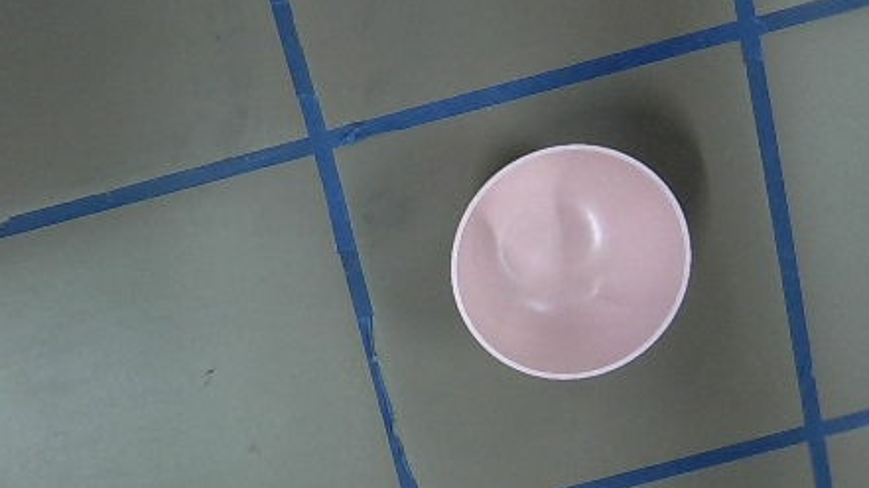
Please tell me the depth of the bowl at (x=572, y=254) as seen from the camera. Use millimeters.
approx. 507 mm
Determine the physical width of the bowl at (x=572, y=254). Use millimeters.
approx. 119 mm
